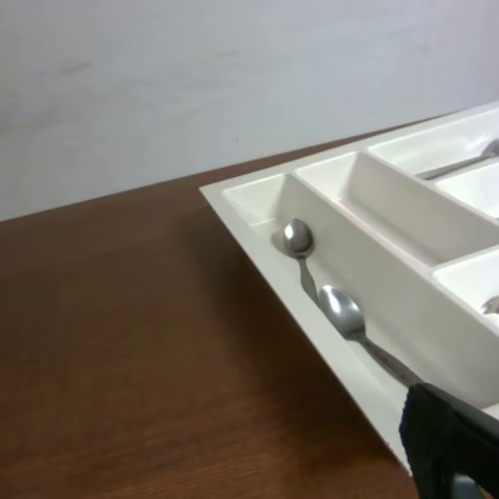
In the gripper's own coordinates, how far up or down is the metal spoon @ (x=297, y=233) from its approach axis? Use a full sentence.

The up/down move of the end effector in its own frame that lines it up with the metal spoon @ (x=297, y=233) is 10.0 cm down.

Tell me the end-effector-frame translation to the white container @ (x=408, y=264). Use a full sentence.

In the end effector's own frame, reaching the white container @ (x=408, y=264) takes a move of 14.8 cm to the right, 7.1 cm down and 20.1 cm forward.

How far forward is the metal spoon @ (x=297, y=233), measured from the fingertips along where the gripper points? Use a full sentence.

The fingertips would come level with the metal spoon @ (x=297, y=233) after a forward move of 31.8 cm.

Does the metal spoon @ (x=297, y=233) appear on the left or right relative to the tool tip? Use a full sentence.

The lateral correction needed for the metal spoon @ (x=297, y=233) is to the right.

